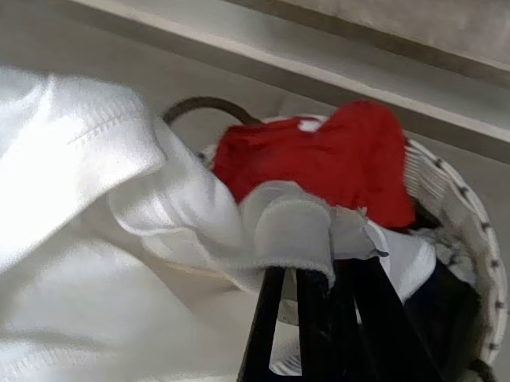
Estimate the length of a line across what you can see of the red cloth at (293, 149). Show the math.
Real size ≈ 19.4 cm
Edge pixels: (223, 137), (403, 169)
Size in pixels = sqrt((403 - 223)^2 + (169 - 137)^2) = 183 px
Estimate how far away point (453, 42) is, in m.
0.608
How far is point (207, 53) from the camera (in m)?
0.903
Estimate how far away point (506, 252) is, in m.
0.828
